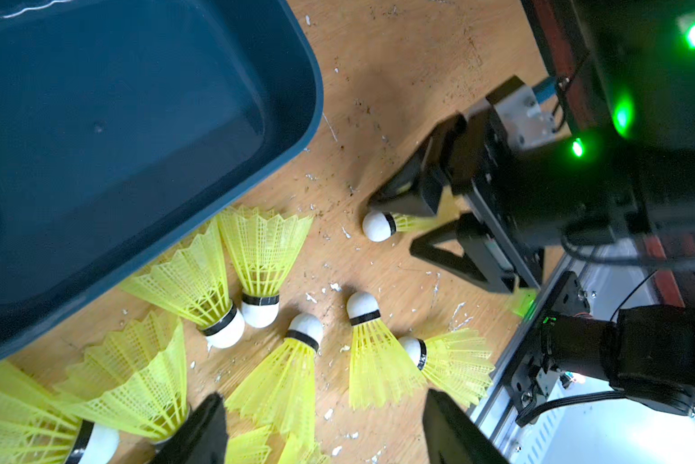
Q1. if the hand moves 200 mm straight ahead, does it still fall short of the shuttlecock near (263,238)
Yes or no?
A1. no

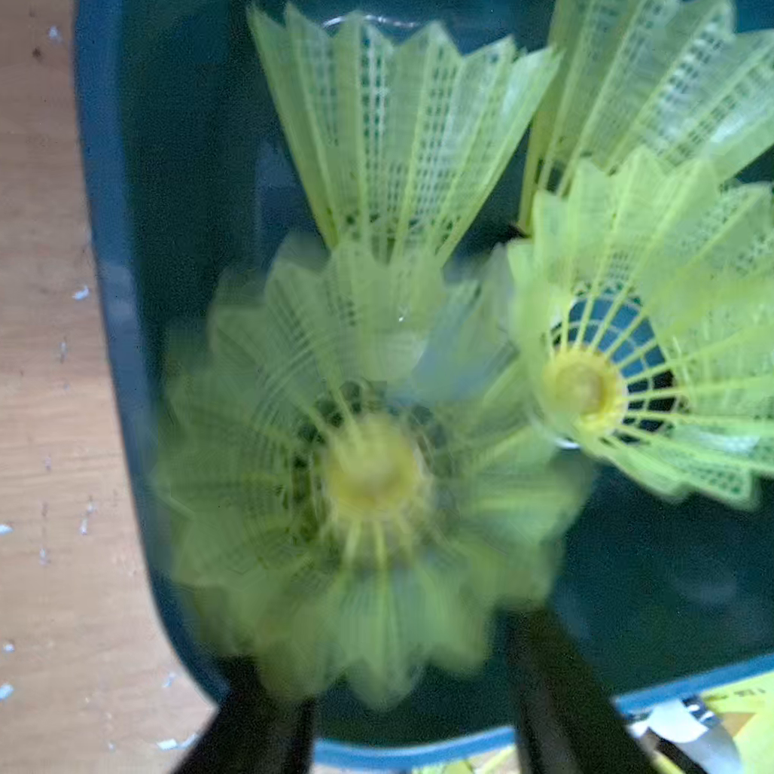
Q2. if the hand moves 49 mm straight ahead, does it still fall short of the shuttlecock near (645,53)
Yes or no?
A2. yes

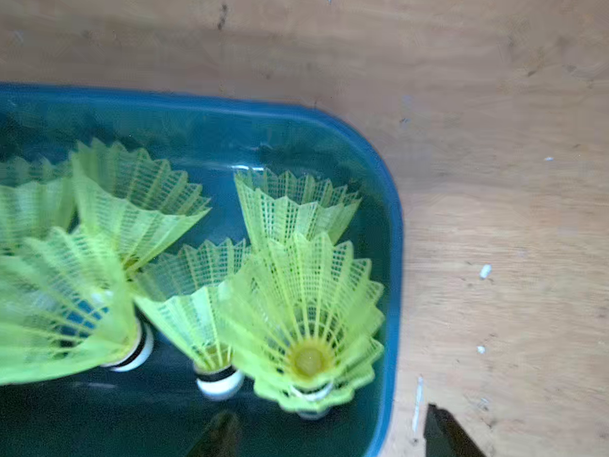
Q3. if the hand moves 20 mm straight ahead, does it still fall short of the shuttlecock near (304,318)
Yes or no?
A3. yes

